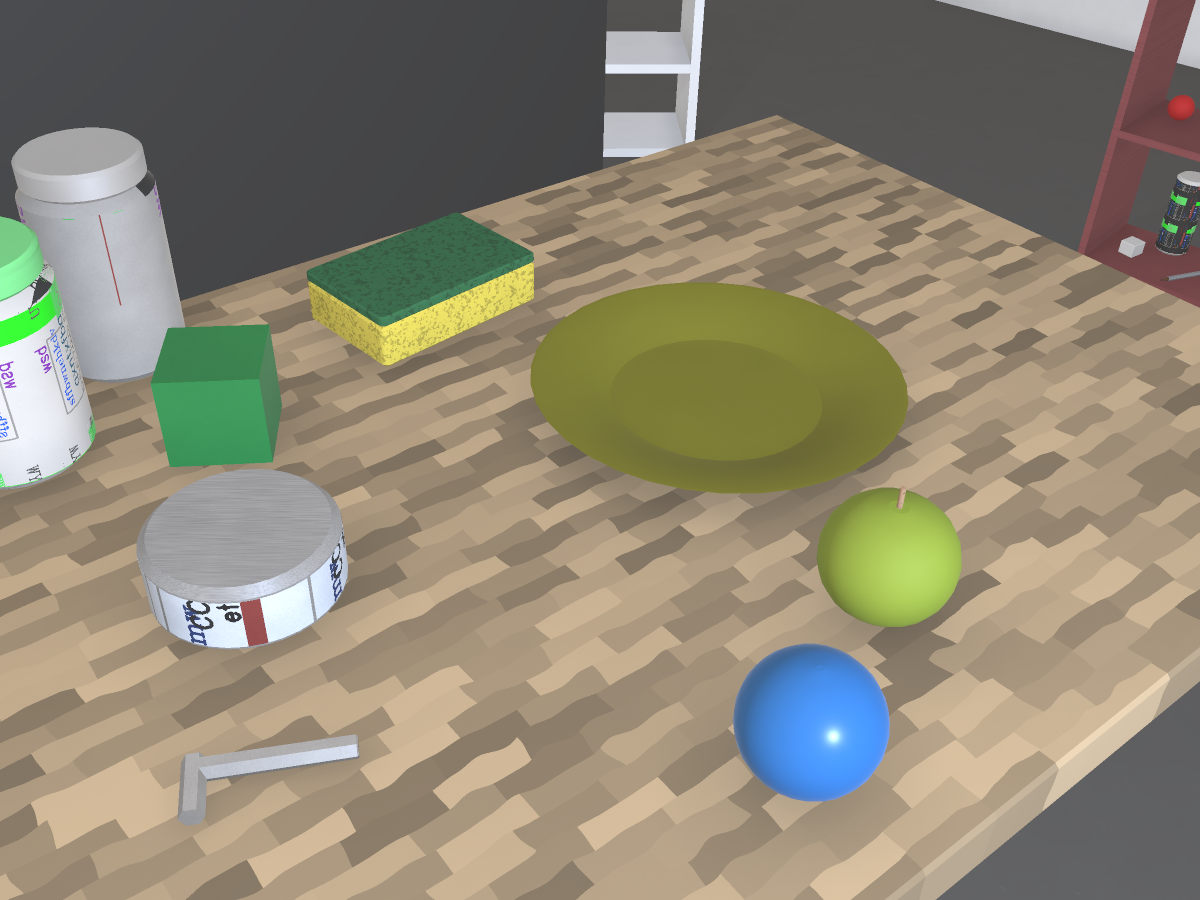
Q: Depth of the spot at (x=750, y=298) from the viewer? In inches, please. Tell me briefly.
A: Depth: 28.8 inches.
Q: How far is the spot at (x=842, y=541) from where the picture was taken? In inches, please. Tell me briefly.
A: Roughly 20.4 inches from the viewpoint.
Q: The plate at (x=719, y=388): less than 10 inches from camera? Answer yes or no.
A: No.
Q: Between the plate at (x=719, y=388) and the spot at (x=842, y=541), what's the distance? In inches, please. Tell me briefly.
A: Approximately 7.0 inches.
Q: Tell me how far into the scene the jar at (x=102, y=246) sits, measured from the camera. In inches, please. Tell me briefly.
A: Approximately 24.5 inches.
